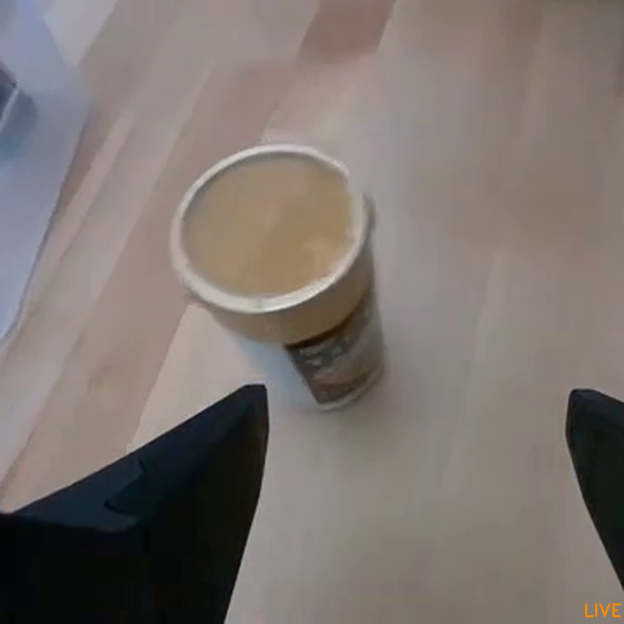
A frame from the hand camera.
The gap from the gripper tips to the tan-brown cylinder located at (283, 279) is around 65 mm.
